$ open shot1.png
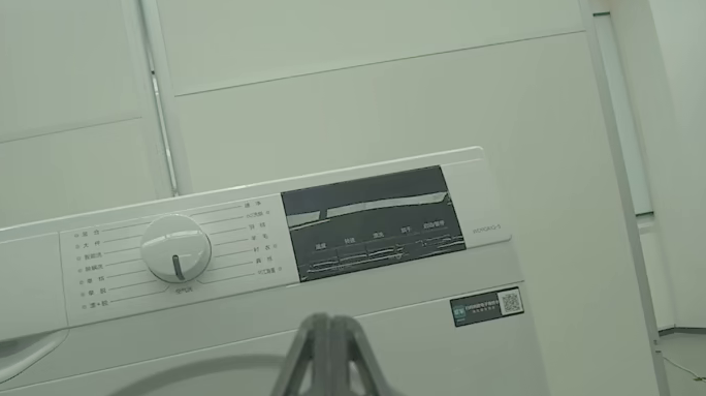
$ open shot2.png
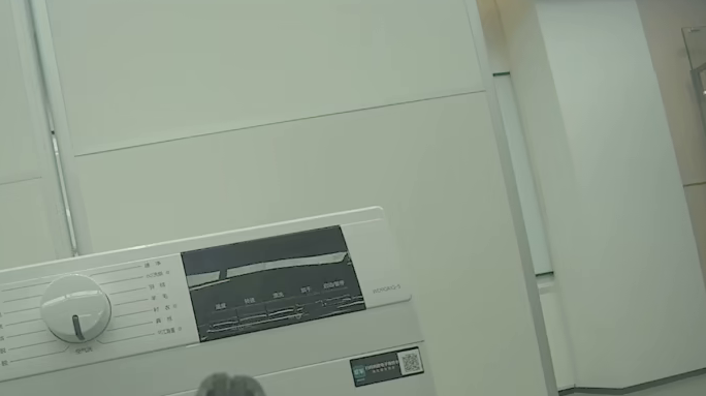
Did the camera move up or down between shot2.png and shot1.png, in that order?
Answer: down
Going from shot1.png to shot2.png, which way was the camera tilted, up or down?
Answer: up
